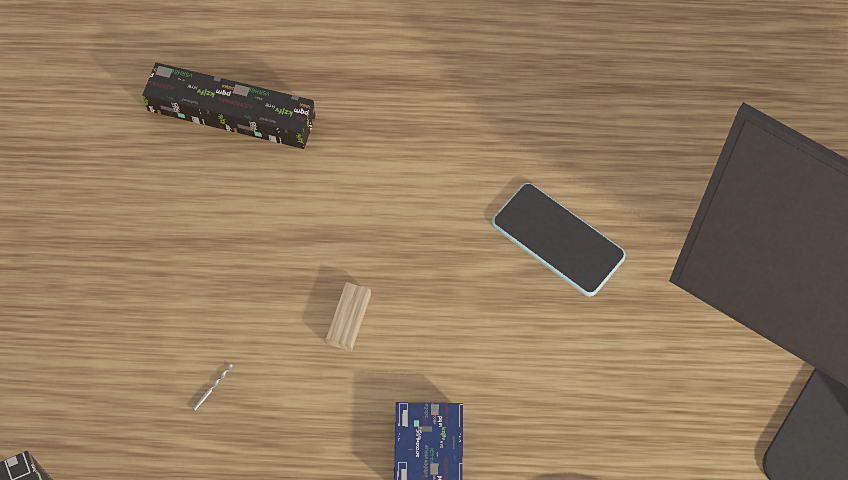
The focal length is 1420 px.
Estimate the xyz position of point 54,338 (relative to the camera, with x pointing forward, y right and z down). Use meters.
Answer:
(1.545, -0.402, 0.107)

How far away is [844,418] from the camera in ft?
4.916

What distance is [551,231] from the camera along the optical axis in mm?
1591

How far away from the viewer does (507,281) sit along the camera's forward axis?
157.4 cm

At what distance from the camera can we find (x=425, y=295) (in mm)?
1567

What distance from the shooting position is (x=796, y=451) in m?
1.483

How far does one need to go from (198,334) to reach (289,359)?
0.342 ft

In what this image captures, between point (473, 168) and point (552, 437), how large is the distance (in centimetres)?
32.9

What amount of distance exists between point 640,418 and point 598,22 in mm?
498

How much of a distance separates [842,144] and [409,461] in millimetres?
633

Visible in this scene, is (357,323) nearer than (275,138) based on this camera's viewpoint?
Yes

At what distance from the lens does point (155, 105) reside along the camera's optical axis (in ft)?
5.394

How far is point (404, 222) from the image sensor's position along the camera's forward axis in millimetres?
1604

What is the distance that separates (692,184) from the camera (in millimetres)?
1625

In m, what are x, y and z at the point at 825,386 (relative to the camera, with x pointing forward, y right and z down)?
(1.513, 0.428, 0.156)

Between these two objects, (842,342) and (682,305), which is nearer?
(842,342)

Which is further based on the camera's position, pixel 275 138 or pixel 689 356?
pixel 275 138

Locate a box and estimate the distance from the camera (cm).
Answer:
(229, 105), 162.2 cm
